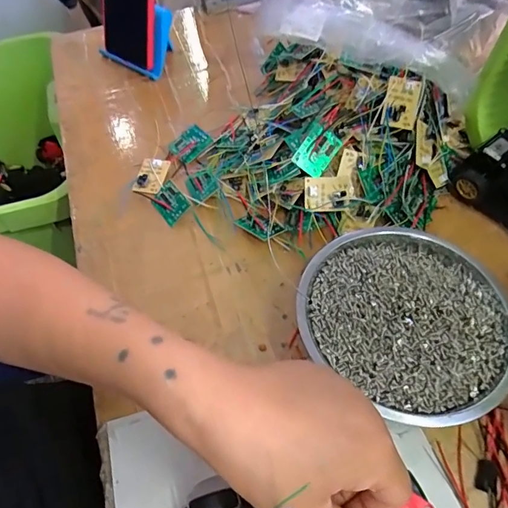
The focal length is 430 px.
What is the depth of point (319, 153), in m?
0.368
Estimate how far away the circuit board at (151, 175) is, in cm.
42.5
